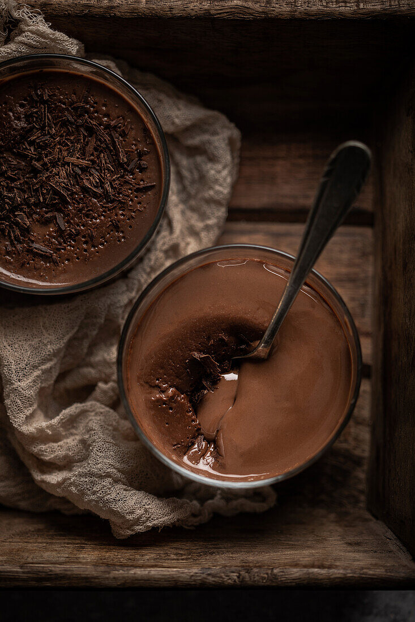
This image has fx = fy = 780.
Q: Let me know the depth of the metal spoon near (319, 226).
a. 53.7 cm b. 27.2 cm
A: b. 27.2 cm
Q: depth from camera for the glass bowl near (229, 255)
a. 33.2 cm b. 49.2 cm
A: a. 33.2 cm
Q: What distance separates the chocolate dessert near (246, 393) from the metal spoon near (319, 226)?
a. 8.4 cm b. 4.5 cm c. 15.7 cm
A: a. 8.4 cm
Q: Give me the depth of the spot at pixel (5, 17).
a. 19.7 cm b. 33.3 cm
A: b. 33.3 cm
